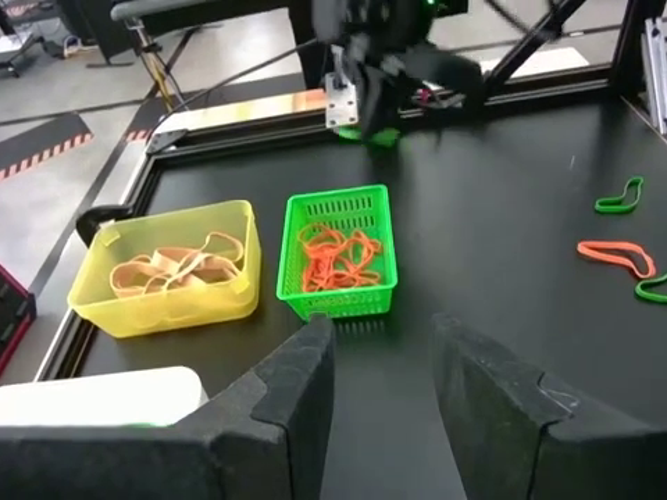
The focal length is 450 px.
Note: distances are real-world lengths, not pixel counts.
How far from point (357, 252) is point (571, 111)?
1.314 ft

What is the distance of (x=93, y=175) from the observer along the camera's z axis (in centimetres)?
246.9

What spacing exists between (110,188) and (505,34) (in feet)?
8.457

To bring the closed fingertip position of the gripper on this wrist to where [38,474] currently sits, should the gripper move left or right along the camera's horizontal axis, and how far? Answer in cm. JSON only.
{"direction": "left", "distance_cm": 3.6}

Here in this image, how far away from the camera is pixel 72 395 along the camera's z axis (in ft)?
1.189

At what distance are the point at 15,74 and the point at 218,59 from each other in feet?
6.217

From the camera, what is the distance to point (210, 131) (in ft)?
2.467

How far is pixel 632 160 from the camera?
55.1cm

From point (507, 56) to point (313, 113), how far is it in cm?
30.4

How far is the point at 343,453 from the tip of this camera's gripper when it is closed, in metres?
0.296

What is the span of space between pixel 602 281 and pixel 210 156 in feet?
1.873

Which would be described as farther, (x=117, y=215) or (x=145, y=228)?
(x=117, y=215)

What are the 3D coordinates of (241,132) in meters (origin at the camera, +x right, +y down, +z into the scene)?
(-0.152, -0.194, 0.747)

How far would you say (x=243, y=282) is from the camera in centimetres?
44.9

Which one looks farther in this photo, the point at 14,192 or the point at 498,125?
the point at 14,192

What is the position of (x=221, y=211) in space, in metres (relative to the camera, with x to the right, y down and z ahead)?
(-0.129, -0.044, 0.524)

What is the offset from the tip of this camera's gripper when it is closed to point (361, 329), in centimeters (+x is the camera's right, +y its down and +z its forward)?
(1.6, 5.9, 33.8)

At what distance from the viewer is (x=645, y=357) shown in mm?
375

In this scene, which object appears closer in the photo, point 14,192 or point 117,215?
point 117,215

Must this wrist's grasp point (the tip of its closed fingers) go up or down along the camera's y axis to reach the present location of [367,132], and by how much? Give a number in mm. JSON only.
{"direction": "up", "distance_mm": 140}

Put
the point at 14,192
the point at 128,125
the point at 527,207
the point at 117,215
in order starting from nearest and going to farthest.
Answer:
the point at 527,207
the point at 117,215
the point at 14,192
the point at 128,125

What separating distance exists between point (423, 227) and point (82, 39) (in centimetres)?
435.7

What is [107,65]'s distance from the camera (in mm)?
3646

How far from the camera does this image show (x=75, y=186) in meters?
2.417

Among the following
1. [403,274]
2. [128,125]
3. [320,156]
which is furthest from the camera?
[128,125]

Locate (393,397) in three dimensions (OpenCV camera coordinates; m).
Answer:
(0.053, 0.130, 0.392)

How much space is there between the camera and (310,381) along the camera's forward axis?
71mm
